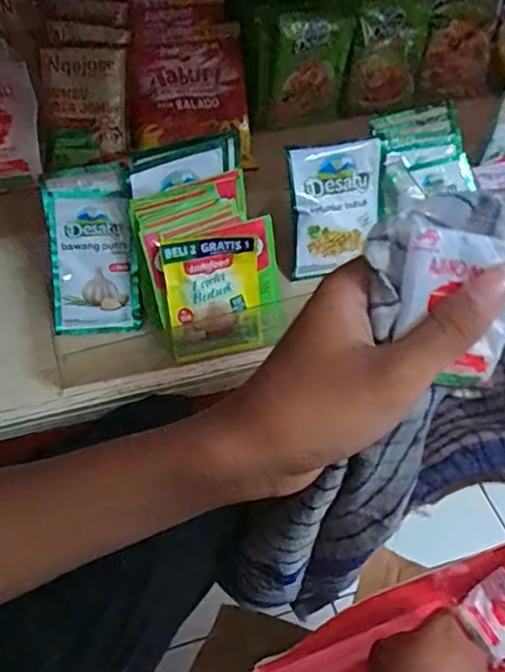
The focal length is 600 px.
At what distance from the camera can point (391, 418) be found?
0.804 ft

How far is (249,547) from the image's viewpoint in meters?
0.354

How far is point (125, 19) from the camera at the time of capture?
0.552m

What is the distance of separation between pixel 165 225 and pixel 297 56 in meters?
0.270

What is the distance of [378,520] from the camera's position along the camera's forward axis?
0.350 m

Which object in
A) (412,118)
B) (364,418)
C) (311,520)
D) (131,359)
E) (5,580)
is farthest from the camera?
(412,118)

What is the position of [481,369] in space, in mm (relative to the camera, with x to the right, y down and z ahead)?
(96, 14, 266)

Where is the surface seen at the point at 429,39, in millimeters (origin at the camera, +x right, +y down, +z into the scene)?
(184, -314, 667)

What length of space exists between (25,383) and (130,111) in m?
0.293

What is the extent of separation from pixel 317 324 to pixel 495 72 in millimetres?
595

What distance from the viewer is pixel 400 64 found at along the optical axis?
0.656m

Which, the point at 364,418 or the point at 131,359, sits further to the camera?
the point at 131,359

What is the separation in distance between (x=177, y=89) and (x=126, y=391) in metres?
0.324

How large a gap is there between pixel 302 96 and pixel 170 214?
0.901 ft

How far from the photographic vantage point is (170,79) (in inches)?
22.93

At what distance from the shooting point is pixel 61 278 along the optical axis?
1.450 feet

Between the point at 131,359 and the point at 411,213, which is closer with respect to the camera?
the point at 411,213

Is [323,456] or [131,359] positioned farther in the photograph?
[131,359]

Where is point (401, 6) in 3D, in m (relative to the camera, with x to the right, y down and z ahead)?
(0.146, -0.329, 0.626)

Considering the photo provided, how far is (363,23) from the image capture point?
1.976 feet

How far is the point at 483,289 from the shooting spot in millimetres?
254

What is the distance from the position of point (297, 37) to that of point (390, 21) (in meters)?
0.115

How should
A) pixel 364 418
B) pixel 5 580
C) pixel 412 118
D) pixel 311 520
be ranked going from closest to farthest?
pixel 364 418 → pixel 5 580 → pixel 311 520 → pixel 412 118
